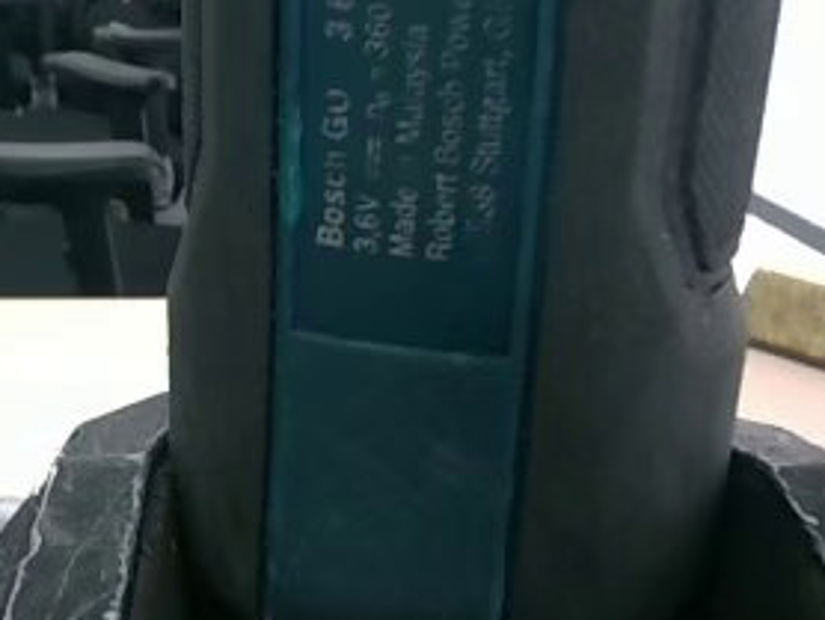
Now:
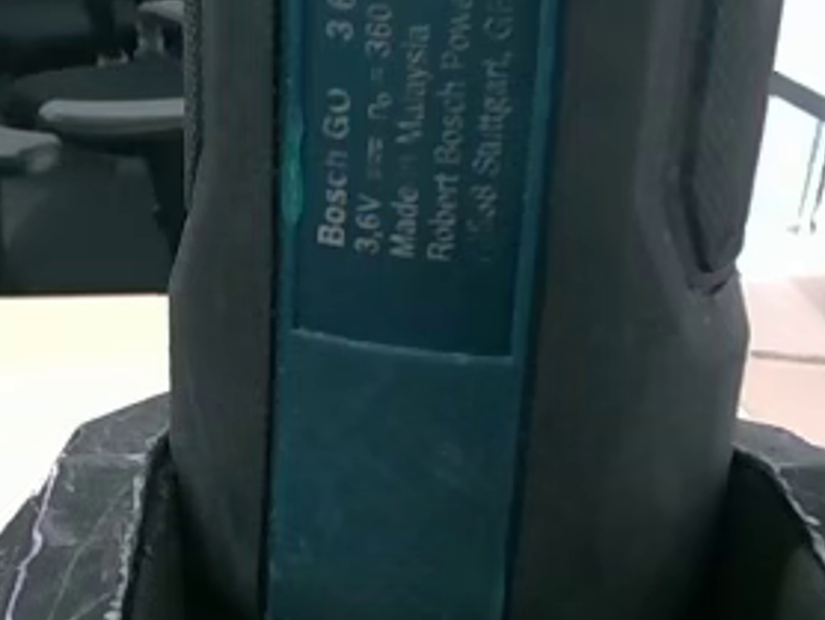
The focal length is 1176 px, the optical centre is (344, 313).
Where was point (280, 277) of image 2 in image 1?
on the gripper
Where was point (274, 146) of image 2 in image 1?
on the gripper
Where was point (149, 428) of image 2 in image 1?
on the gripper
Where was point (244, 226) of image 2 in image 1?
on the gripper
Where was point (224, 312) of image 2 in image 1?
on the gripper
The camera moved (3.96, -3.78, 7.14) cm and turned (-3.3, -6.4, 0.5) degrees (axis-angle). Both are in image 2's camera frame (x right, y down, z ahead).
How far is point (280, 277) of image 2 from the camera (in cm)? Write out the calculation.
In image 1: it moves with the camera, so can't triangulate
Estimated depth ≈ 6.4 cm
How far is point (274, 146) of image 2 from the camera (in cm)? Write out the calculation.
In image 1: it moves with the camera, so can't triangulate
Estimated depth ≈ 6.2 cm
